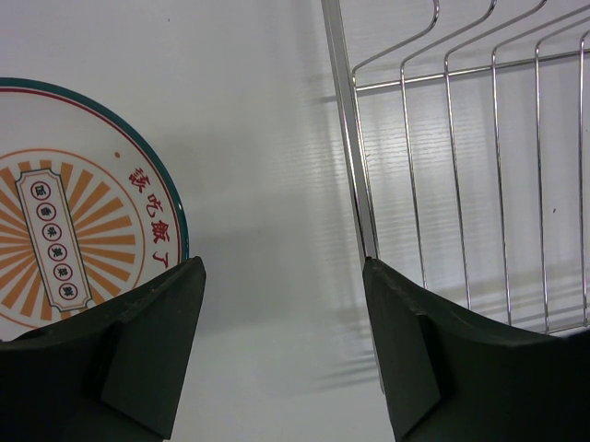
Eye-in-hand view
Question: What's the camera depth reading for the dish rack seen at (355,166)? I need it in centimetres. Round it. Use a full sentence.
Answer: The distance from the camera to the dish rack seen at (355,166) comes out to 25 cm.

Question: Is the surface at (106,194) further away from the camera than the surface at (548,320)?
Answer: No

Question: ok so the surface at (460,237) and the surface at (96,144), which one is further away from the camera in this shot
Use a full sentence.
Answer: In this photo, of the surface at (460,237) and the surface at (96,144), the more distant one is the surface at (460,237).

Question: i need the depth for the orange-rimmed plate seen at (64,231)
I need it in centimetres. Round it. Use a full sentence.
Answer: From where the picture was taken, the orange-rimmed plate seen at (64,231) is about 24 cm away.

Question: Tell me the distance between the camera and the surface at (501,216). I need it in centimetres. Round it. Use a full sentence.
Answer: The camera depth at the surface at (501,216) is 27 cm.

